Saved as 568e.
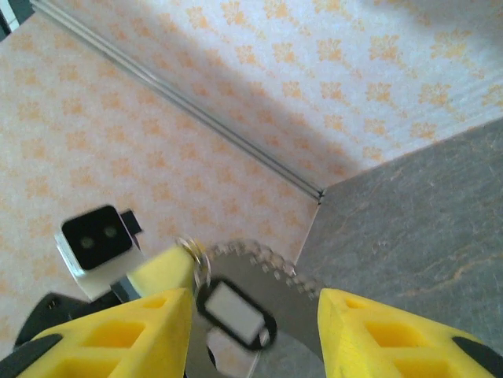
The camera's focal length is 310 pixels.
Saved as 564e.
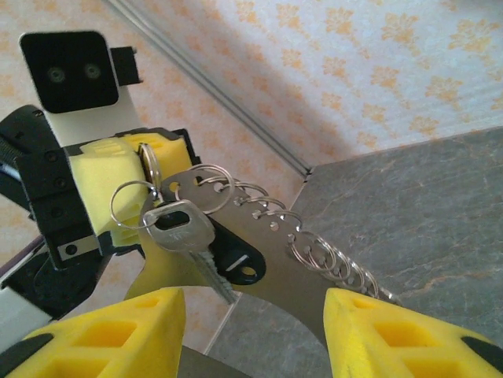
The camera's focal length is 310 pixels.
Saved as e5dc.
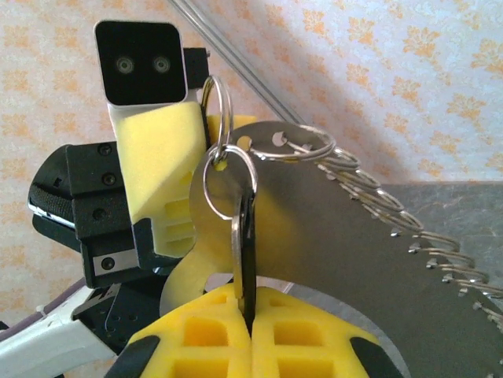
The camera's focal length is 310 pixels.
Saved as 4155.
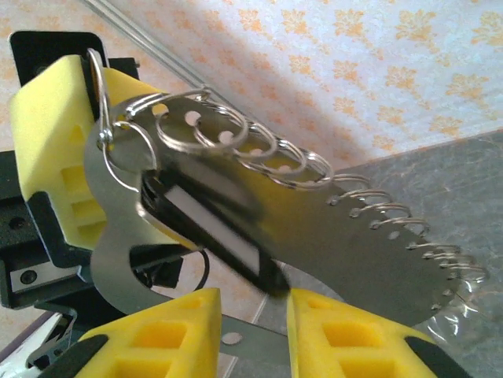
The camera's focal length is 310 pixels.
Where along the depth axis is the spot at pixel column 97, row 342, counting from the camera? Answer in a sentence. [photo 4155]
The spot at pixel column 97, row 342 sits about 6.2 cm away.
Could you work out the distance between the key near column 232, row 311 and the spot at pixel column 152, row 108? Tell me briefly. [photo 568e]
Somewhere around 80.1 cm.
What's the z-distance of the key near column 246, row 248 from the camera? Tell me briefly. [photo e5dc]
The key near column 246, row 248 sits about 7.7 cm away.
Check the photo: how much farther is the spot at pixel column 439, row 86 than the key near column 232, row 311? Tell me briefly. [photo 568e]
Looks like 34.4 cm.
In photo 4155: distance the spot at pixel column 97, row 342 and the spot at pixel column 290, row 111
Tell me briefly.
Straight line: 73.3 cm.
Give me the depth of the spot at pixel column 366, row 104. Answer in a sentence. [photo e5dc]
The camera is 61.7 cm from the spot at pixel column 366, row 104.
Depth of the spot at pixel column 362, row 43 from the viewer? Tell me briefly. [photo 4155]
48.6 cm or so.
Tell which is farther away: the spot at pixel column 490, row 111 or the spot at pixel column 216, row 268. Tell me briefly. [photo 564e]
It's the spot at pixel column 490, row 111.
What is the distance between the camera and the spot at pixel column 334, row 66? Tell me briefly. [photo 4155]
Somewhere near 55.6 cm.
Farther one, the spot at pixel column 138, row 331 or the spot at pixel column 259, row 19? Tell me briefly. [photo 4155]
The spot at pixel column 259, row 19, it's more distant.
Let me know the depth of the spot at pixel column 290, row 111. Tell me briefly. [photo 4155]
75.2 cm, roughly.
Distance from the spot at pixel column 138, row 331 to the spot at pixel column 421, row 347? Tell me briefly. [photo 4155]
5.9 cm or so.
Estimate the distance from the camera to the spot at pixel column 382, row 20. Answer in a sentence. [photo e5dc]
The camera is 44.8 cm from the spot at pixel column 382, row 20.
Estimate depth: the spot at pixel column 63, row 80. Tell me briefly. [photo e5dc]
Roughly 68.6 cm.
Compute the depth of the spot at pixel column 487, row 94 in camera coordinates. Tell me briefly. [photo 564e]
Depth: 45.6 cm.
